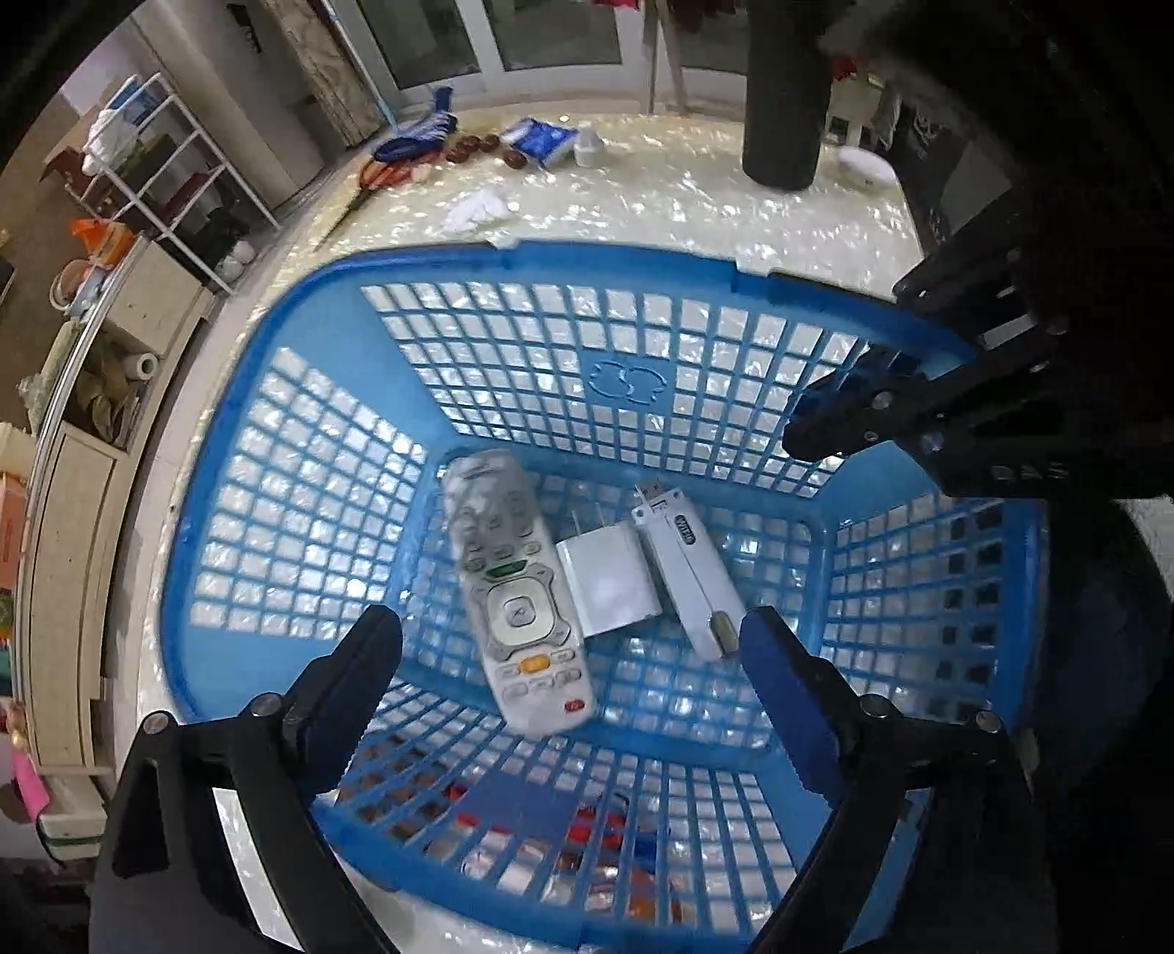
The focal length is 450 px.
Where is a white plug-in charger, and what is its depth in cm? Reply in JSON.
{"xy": [606, 584], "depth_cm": 19.3}
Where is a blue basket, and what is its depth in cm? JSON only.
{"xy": [243, 456], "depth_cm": 13.6}
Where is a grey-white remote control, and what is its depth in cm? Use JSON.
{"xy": [514, 595], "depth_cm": 19.3}
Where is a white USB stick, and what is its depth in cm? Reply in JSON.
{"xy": [687, 573], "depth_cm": 19.9}
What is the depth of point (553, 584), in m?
0.20
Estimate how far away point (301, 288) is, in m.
0.14
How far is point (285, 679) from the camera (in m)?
0.14
